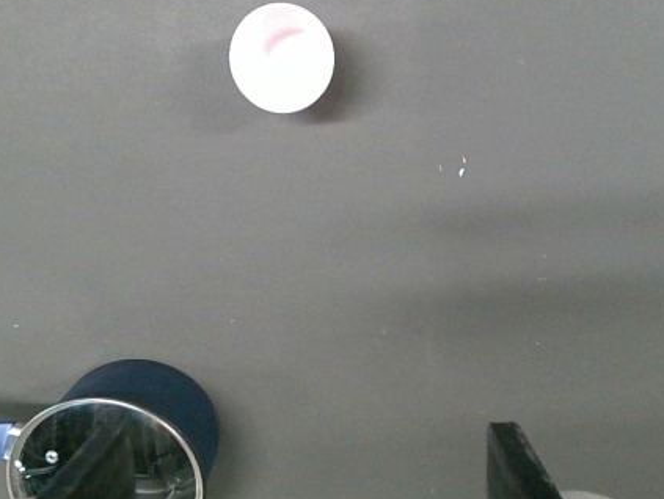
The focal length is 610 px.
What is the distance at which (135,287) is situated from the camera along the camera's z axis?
577 millimetres

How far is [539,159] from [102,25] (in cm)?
38.9

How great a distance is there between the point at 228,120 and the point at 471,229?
0.24m

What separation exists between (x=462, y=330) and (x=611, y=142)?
0.21 metres

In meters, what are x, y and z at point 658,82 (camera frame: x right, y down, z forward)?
(0.276, -0.141, 0.500)

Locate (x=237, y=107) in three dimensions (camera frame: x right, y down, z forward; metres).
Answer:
(-0.081, -0.123, 0.524)

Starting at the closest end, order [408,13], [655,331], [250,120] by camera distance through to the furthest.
1. [408,13]
2. [250,120]
3. [655,331]

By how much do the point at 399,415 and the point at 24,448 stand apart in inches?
13.31

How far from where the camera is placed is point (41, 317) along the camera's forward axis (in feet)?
1.94

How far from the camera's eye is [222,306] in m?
0.58

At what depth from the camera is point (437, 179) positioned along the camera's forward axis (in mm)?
534

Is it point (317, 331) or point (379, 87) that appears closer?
point (379, 87)

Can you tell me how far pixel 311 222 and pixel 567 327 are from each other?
0.853 feet

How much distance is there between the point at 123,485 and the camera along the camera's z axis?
150mm

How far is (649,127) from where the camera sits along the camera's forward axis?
0.51m

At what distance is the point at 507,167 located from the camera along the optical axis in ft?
1.73

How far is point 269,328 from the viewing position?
58.3 centimetres

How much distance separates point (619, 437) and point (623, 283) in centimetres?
16.3

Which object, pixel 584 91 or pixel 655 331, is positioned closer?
pixel 584 91

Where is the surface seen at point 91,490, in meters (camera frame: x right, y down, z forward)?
(-0.050, 0.051, 0.130)

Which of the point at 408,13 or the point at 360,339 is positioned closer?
the point at 408,13

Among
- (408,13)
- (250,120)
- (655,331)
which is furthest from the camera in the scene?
(655,331)

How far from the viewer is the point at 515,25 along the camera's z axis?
0.49 m
